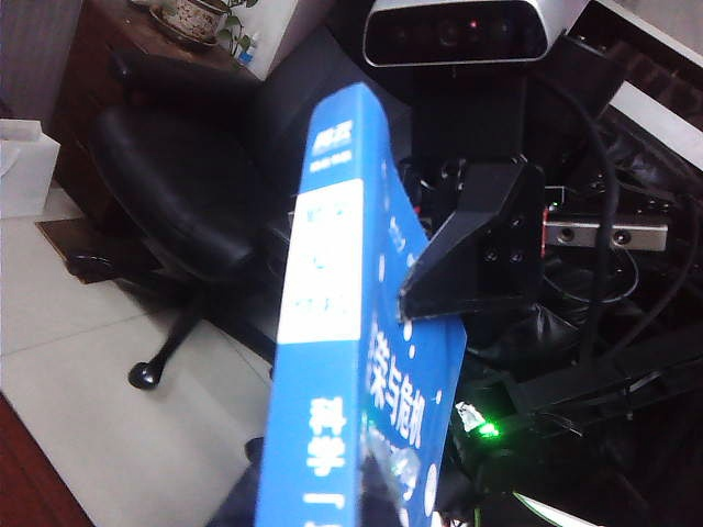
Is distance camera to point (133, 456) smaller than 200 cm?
yes
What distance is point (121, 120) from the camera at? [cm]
I'd estimate 116.9 cm.
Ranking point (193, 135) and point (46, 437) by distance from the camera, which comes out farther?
I'd go with point (193, 135).
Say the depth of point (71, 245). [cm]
Maybe 144.5 cm.
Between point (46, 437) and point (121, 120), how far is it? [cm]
Roughly 72.9 cm in a straight line.
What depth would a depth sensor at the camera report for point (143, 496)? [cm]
The camera is 110.7 cm from point (143, 496).
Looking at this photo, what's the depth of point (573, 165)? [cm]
28.2 cm, roughly.
